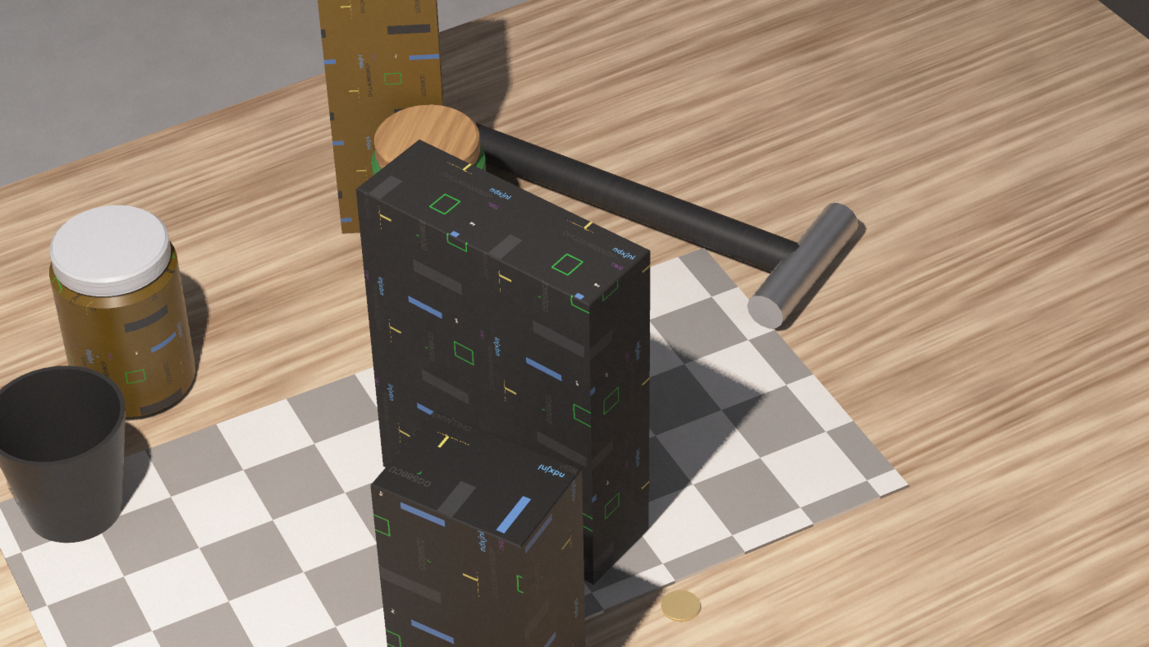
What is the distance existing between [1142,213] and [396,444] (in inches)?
22.19

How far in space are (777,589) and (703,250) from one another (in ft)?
1.009

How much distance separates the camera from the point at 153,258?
60.01 inches

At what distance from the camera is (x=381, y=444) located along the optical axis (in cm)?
154.0

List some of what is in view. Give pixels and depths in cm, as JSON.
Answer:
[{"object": "box", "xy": [511, 329], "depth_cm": 138.2}, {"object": "cup", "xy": [59, 431], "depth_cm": 153.0}]

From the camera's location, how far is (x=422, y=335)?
4.730 feet

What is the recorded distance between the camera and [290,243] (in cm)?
171.7

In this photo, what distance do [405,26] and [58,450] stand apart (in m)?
0.350

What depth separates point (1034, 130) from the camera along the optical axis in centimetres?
179.6

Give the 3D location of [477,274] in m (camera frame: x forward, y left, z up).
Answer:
(1.373, 0.054, 0.027)

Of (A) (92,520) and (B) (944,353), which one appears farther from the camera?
(B) (944,353)

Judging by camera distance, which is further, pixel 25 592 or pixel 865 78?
pixel 865 78

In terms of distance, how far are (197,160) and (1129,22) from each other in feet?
2.334

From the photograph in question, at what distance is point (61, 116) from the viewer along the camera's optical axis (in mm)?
3079

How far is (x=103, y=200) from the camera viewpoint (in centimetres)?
175.4

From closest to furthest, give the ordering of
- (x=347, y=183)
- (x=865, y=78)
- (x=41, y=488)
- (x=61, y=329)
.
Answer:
(x=41, y=488) < (x=61, y=329) < (x=347, y=183) < (x=865, y=78)

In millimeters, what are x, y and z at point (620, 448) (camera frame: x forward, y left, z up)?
(1430, -26, -72)

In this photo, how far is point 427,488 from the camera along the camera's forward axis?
1312mm
